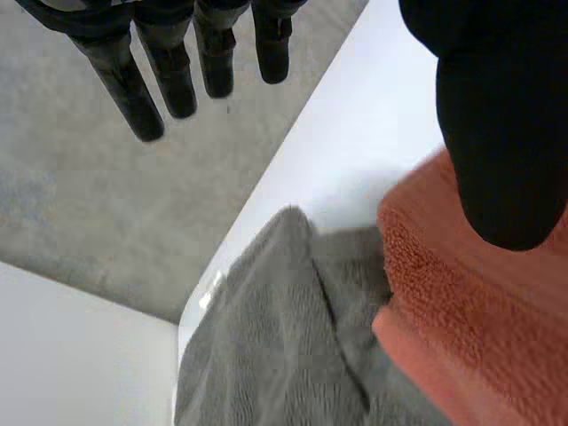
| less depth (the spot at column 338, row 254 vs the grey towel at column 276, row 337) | spot at column 338, row 254 |
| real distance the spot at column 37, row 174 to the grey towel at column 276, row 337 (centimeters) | 45.0 |
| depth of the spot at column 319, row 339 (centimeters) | 19.2 |
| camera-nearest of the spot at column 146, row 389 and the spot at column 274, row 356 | spot at column 274, row 356 |
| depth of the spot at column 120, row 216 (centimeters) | 53.5 |
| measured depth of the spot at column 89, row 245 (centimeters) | 53.5 |
